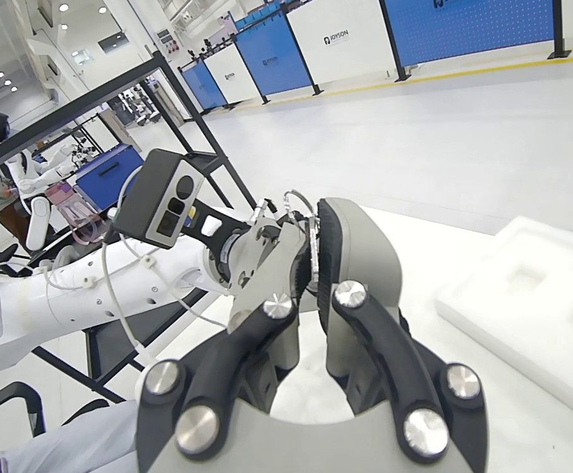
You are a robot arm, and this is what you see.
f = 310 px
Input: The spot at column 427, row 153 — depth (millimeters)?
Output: 1893 millimeters
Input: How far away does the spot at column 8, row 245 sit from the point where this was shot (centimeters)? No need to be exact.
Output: 355 centimeters
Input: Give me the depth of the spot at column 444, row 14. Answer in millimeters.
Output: 2664 millimeters
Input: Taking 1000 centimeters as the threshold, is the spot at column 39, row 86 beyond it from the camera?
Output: no
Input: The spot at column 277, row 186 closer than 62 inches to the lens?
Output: no
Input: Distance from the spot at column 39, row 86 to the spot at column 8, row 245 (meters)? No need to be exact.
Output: 4.22 meters
